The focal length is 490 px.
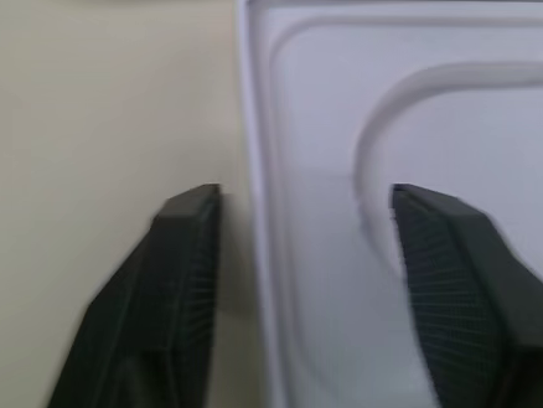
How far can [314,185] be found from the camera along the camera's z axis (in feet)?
0.331

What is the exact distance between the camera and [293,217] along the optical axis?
9.8 centimetres

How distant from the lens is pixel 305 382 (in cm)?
9.0

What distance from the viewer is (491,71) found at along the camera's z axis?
12.0 cm

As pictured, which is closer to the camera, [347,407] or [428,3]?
[347,407]

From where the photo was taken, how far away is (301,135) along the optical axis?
10.3cm

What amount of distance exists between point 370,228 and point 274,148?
0.026 meters

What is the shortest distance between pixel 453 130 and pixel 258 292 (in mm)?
62

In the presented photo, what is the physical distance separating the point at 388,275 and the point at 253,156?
0.037 m

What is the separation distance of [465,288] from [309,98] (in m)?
0.054

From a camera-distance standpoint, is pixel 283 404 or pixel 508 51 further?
pixel 508 51

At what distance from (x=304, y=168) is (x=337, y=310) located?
0.029 m

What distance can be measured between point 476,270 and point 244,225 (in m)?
0.044

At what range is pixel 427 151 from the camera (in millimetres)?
114

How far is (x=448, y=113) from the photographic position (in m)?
0.118

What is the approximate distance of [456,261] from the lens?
7.2 cm

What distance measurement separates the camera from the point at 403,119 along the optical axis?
0.376 ft

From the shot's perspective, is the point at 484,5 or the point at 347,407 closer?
the point at 347,407

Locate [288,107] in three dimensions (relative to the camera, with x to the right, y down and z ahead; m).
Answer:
(0.004, -0.021, 0.104)

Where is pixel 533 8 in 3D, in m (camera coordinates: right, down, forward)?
(0.069, -0.051, 0.125)

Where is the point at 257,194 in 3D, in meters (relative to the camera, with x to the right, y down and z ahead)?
(-0.003, -0.002, 0.096)
